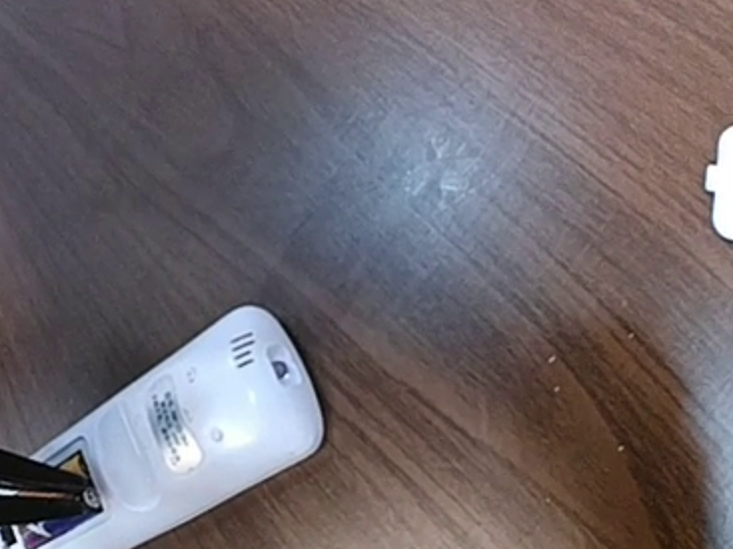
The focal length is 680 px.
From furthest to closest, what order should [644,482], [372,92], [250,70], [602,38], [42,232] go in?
[42,232], [250,70], [372,92], [602,38], [644,482]

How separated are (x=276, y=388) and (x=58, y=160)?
16.3 centimetres

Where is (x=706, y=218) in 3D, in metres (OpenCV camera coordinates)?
(0.081, -0.014, 0.147)

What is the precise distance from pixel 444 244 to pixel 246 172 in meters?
0.073

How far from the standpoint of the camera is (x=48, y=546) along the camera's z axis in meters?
0.194

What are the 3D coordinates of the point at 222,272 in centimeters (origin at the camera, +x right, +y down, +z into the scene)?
(-4.5, -0.1, 20.9)

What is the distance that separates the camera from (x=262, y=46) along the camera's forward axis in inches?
8.81

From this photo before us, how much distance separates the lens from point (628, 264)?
154mm

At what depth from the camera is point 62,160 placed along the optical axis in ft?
0.869

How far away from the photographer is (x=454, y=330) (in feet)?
0.559

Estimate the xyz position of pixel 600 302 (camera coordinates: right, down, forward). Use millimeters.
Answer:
(56, 6, 155)

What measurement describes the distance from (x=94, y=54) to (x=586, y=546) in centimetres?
26.7

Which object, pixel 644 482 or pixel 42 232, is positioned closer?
pixel 644 482

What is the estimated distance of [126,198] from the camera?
238mm

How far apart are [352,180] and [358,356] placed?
5.1 centimetres

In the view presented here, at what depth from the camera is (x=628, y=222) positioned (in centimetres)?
15.6

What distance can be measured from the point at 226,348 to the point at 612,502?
0.344ft

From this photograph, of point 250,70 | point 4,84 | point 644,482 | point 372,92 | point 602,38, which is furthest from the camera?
point 4,84

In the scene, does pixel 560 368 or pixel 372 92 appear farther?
pixel 372 92

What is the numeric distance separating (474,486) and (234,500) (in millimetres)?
73

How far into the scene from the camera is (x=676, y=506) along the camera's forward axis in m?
0.136

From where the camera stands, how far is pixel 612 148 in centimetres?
16.2

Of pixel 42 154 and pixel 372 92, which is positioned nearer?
pixel 372 92
